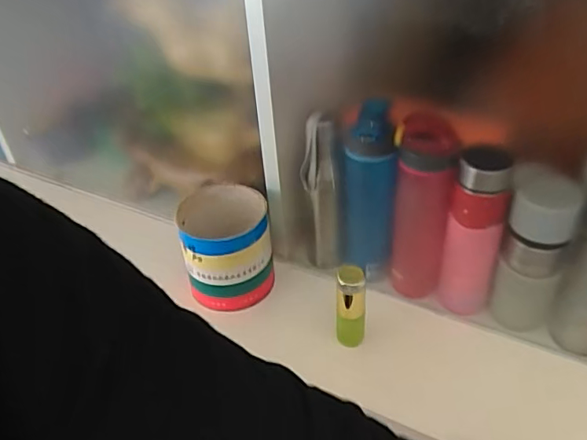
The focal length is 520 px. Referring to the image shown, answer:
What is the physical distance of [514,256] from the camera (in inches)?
23.17

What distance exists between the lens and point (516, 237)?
571mm

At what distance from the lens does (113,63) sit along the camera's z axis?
708 mm

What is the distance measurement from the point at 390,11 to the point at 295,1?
109 millimetres

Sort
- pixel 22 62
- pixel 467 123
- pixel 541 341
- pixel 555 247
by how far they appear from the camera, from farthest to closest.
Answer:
pixel 22 62, pixel 467 123, pixel 541 341, pixel 555 247

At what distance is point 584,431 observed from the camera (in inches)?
21.50

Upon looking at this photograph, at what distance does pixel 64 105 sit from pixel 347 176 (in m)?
0.49

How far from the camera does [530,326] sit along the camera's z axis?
0.63 m

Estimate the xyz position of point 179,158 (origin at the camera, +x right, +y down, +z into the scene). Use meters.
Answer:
(-0.167, -0.091, 0.774)

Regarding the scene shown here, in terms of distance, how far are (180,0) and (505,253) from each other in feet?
1.52

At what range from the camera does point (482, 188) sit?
552 millimetres

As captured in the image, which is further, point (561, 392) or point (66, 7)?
point (66, 7)

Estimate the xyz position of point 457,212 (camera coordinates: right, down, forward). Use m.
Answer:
(0.186, -0.009, 0.582)

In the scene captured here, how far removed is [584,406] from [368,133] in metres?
0.38

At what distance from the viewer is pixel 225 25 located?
58.4 centimetres

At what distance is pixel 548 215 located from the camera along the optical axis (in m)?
0.54

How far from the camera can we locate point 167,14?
1.988 feet

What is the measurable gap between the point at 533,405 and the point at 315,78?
53.9cm

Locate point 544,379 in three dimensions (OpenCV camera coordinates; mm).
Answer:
(288, 182, 585)

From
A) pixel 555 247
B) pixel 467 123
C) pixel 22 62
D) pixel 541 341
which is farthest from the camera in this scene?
pixel 22 62

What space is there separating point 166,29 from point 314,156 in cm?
23.1

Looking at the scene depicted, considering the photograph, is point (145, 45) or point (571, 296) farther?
point (145, 45)
